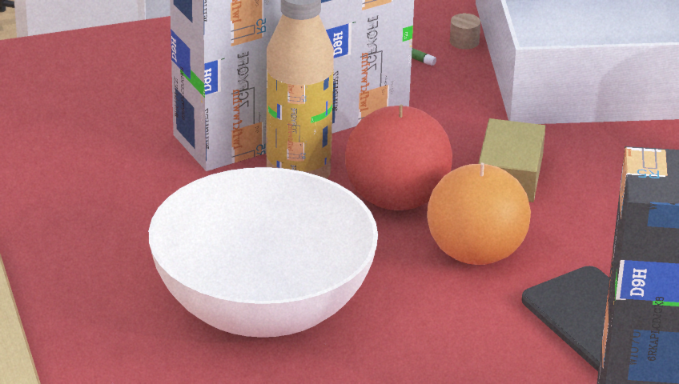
The picture puts the point at column 333, row 162 at a depth of 5.6 feet.
Between the bottle located at column 299, row 90 and the point at column 667, row 211, the object deeper in the scene is the bottle located at column 299, row 90.
Measured from the camera, the farther of the cylinder located at column 464, row 31 and the bowl located at column 263, row 249 is the cylinder.
The bottle located at column 299, row 90 lies at a distance from the bowl located at column 263, row 249 of about 0.4 feet.
The range from the camera to the block located at column 515, row 150 is 5.5 feet.
In camera coordinates, the point at column 81, row 179 has a depth of 5.6 feet.
The point at column 351, row 274 is at a depth of 5.1 feet.
